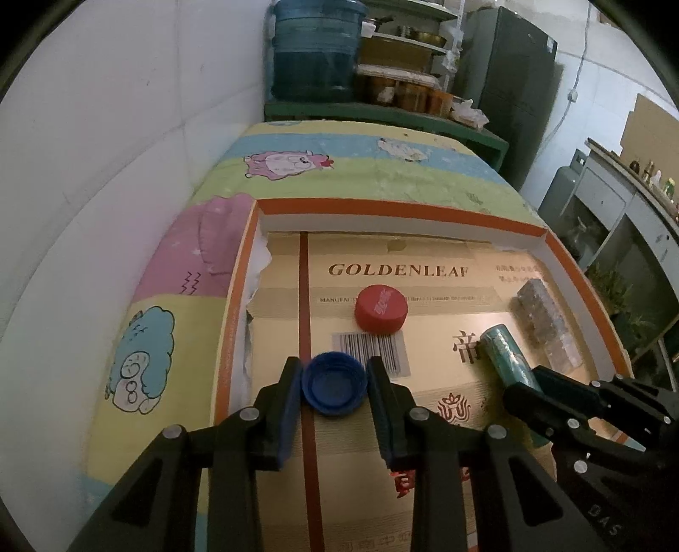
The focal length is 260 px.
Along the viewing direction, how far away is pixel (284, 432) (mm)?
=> 77 mm
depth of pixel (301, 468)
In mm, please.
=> 100 mm
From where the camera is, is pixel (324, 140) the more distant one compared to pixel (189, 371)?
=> yes
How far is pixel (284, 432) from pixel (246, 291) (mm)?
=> 94 mm
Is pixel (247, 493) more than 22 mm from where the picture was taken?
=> yes
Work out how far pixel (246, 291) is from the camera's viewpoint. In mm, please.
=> 148 mm
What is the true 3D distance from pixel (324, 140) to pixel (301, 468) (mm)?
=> 433 mm
